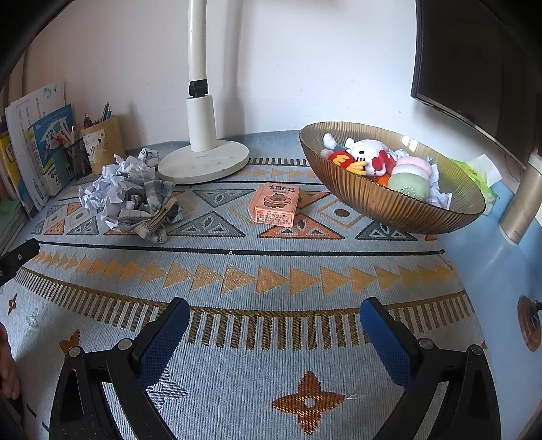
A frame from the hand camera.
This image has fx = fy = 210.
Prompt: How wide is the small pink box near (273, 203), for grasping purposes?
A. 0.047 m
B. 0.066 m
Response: A

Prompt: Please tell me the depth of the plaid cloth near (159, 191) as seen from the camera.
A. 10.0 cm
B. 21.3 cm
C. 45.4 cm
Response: B

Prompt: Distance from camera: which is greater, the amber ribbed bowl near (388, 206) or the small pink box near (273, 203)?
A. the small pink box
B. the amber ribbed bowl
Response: A

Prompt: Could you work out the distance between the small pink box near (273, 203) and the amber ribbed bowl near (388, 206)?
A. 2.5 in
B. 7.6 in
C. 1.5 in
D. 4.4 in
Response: D

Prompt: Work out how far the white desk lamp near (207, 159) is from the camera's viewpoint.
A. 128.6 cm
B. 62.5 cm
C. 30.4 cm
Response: C

